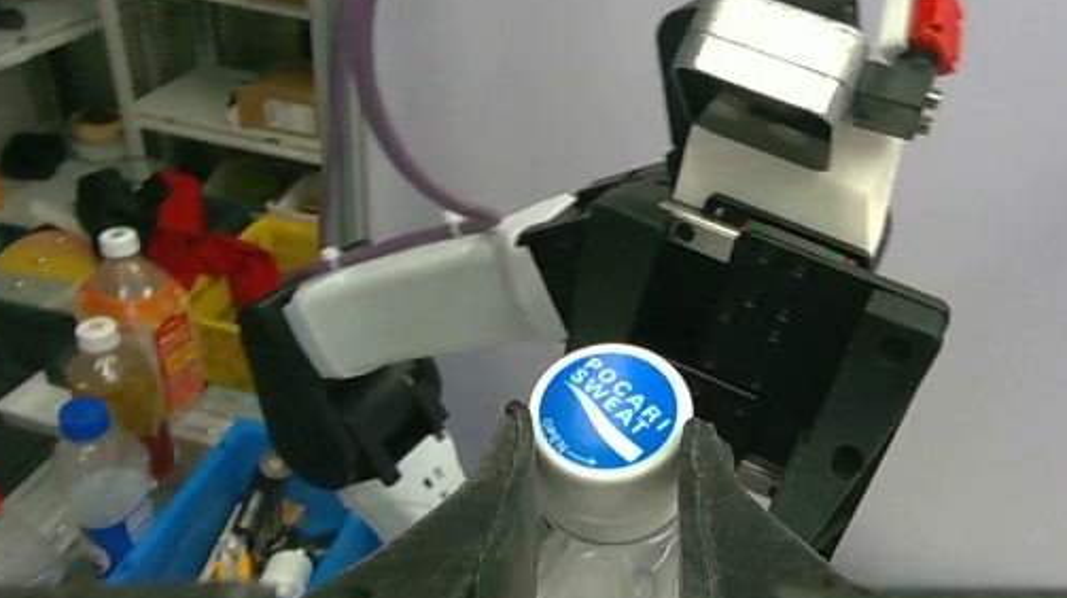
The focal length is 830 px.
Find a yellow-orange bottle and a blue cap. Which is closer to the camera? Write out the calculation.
Yellow-orange bottle: at (128, 291), depth ~ 81.9 cm
Blue cap: at (85, 418), depth ~ 58.6 cm
Depths: 58.6 < 81.9
Closer: blue cap
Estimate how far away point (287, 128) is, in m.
2.22
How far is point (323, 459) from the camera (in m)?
0.48
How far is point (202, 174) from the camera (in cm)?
243.4
